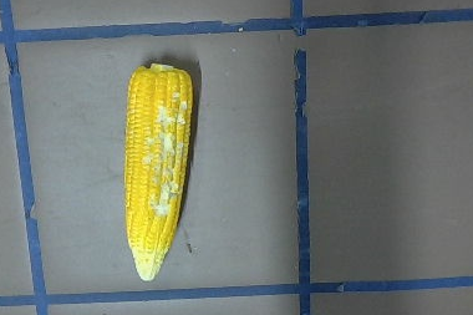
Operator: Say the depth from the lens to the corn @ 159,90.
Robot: about 44.4 cm
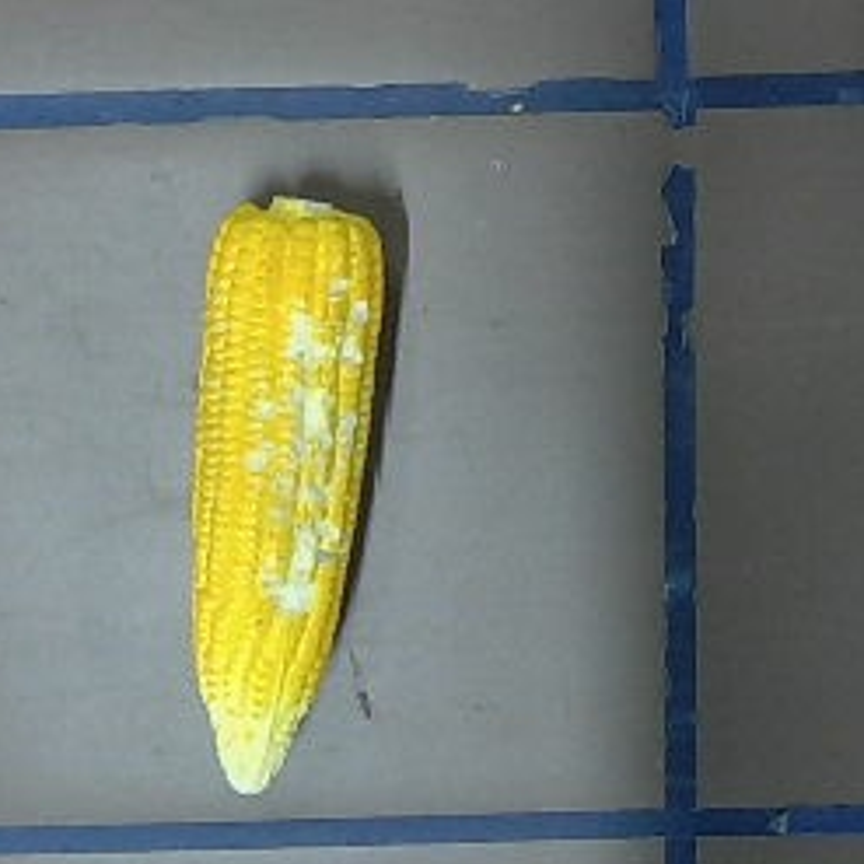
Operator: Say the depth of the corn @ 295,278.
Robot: about 45.9 cm
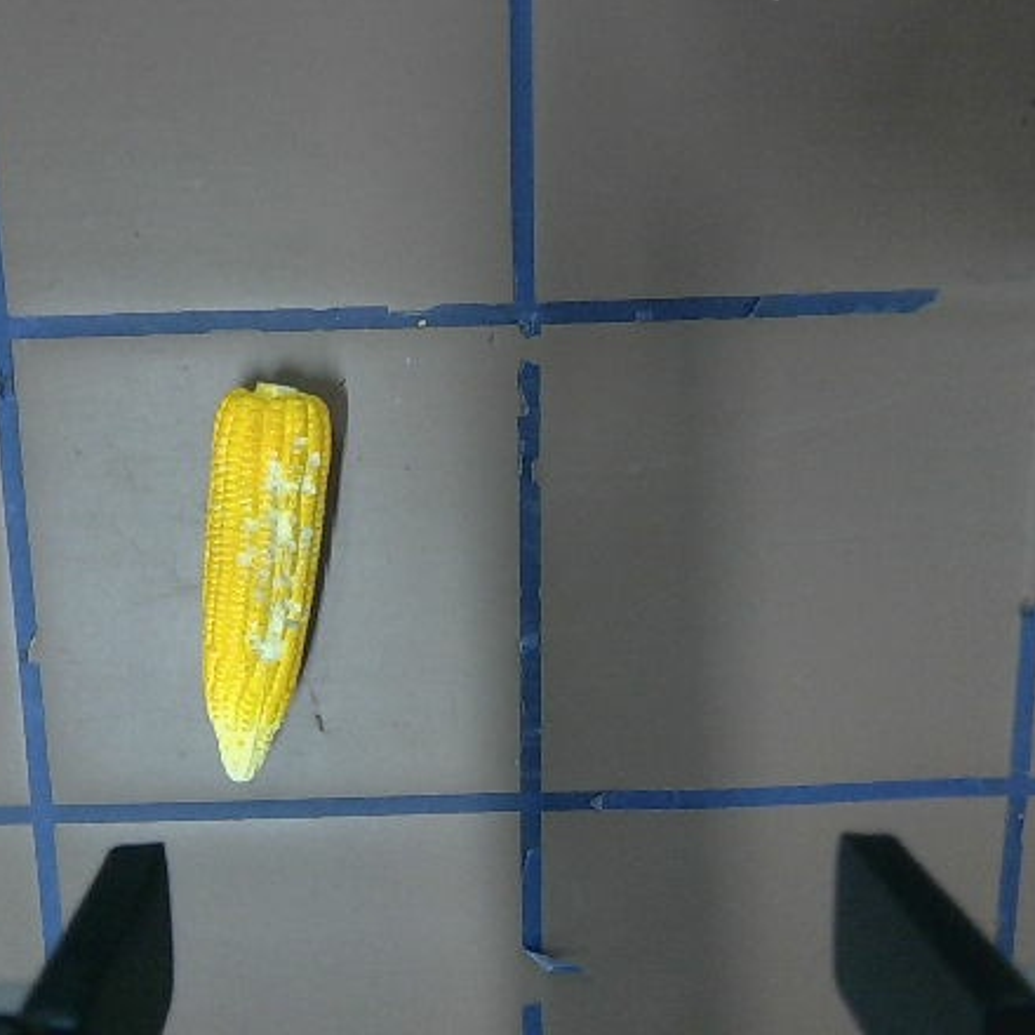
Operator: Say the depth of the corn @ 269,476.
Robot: about 46.4 cm
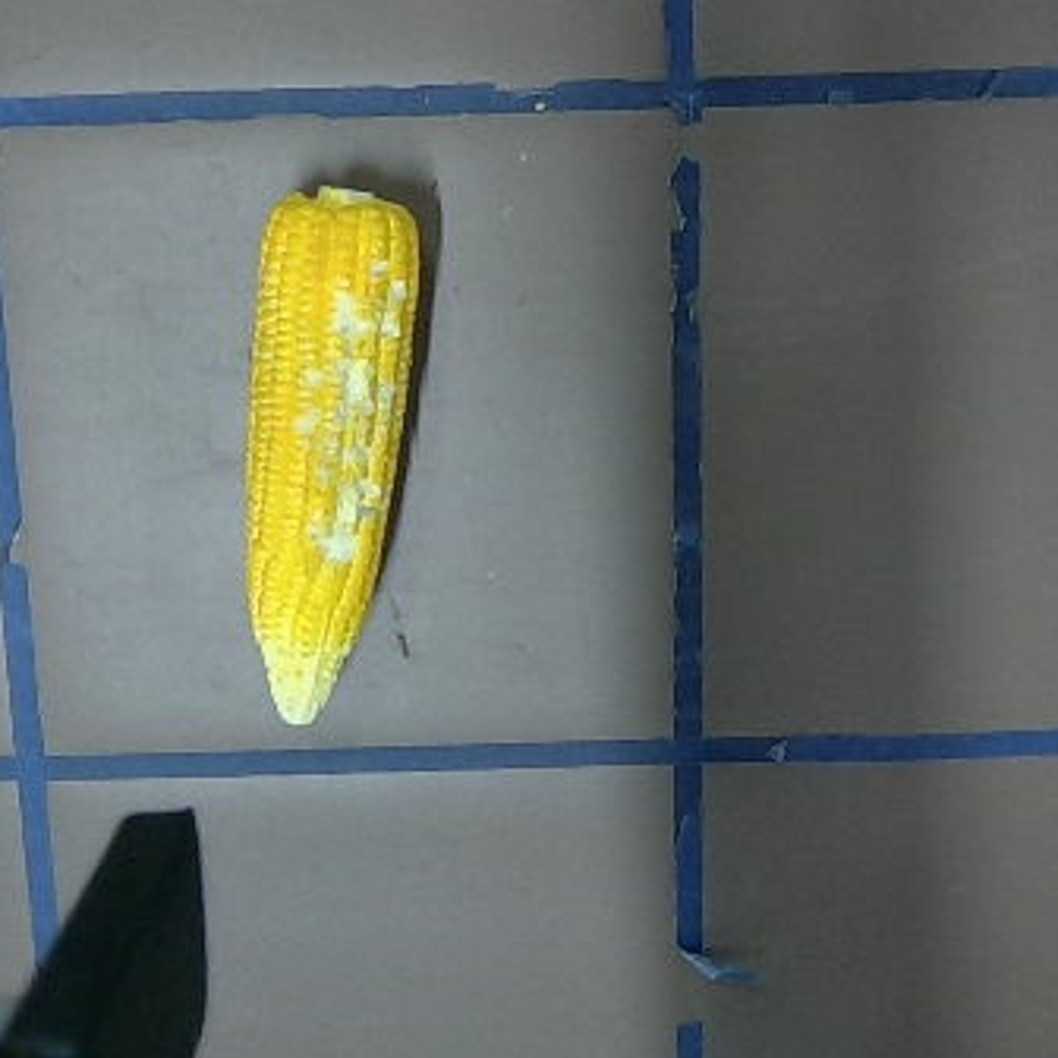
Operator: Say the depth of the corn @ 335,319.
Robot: about 46.0 cm
